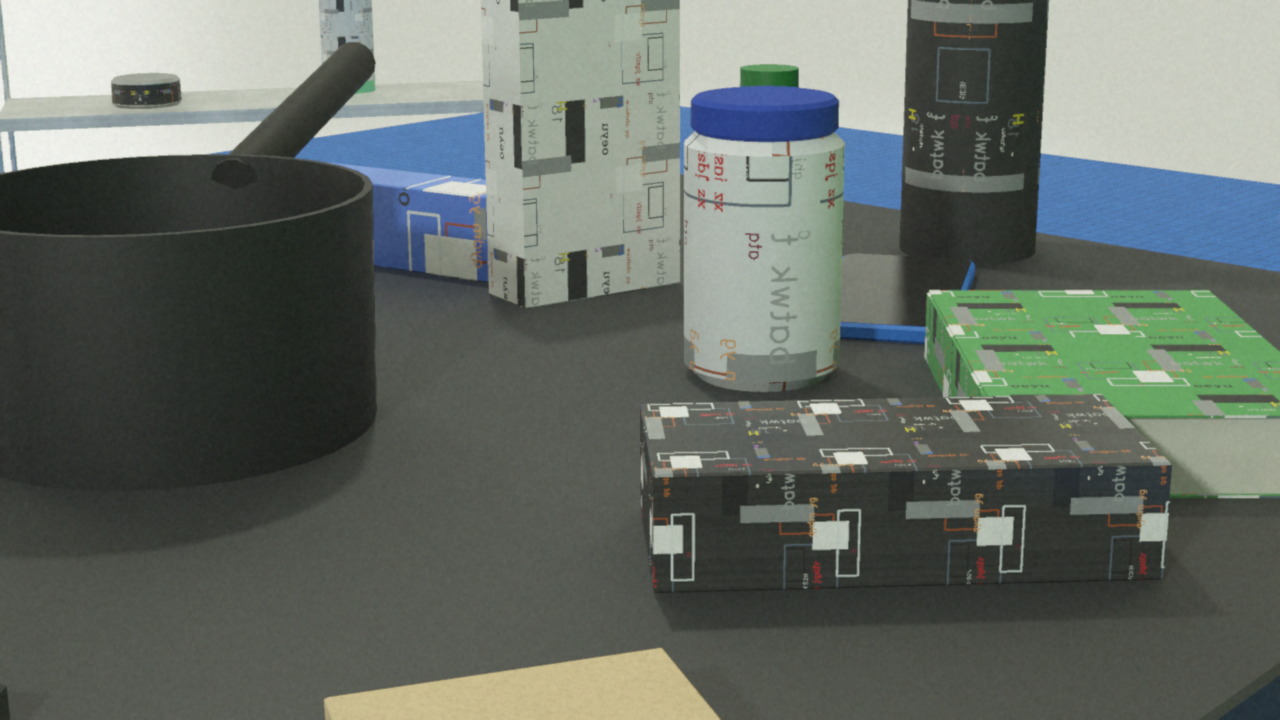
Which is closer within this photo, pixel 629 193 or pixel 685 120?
pixel 629 193

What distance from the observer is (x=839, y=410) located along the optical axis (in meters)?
0.64

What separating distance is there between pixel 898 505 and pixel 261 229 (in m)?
0.25

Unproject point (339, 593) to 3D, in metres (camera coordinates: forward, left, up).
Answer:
(0.587, 0.095, -0.074)

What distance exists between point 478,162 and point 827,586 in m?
5.06

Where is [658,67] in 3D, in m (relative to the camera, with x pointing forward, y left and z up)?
(0.941, -0.009, 0.148)

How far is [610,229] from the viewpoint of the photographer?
94.7 centimetres

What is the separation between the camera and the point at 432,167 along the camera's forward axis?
18.035 feet

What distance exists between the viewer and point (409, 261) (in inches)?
39.65

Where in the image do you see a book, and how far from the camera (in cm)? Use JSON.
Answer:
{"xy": [1132, 361], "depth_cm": 72.3}

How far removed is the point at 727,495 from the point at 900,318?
1.049ft

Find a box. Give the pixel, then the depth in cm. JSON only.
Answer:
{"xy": [899, 493], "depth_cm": 58.0}

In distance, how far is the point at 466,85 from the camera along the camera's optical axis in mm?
2492

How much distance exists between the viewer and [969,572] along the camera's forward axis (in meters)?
0.59

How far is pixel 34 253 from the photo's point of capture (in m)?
0.66

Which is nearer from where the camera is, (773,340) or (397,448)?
(397,448)

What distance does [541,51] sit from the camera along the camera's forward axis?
90.1cm

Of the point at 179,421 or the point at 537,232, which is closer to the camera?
the point at 179,421

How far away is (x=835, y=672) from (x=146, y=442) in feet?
0.92
